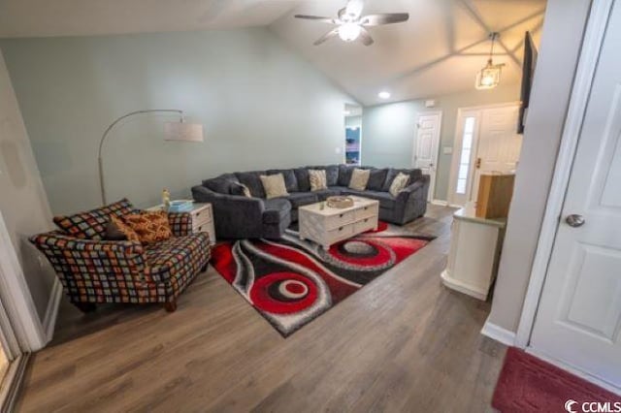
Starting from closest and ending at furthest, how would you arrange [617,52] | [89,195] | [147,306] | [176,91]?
1. [617,52]
2. [147,306]
3. [89,195]
4. [176,91]

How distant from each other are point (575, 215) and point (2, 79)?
4.42 meters

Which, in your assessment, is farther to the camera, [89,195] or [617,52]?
[89,195]

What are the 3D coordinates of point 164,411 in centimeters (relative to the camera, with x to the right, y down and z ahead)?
(-74, 104, 124)

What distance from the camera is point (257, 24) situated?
406cm

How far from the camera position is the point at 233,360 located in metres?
1.53

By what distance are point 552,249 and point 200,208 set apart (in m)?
3.14

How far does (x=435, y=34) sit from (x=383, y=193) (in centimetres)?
238

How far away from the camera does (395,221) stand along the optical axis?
3893 millimetres

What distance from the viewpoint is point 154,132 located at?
3.30m

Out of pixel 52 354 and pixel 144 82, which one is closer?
pixel 52 354

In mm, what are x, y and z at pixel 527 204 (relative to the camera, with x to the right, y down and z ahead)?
(1268, -14, 1432)

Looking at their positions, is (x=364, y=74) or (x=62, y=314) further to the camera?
(x=364, y=74)

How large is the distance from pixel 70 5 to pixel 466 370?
13.1 feet

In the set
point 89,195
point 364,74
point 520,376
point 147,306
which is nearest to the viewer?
point 520,376

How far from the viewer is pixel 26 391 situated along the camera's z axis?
1.36 metres

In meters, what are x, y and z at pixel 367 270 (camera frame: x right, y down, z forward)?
(0.58, 0.66, 2.51)

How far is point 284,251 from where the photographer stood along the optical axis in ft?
9.76

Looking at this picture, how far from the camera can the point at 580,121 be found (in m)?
1.23

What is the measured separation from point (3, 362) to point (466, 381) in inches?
109

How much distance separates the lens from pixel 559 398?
1265mm

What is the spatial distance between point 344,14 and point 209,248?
2724 millimetres

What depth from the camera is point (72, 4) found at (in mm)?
2049
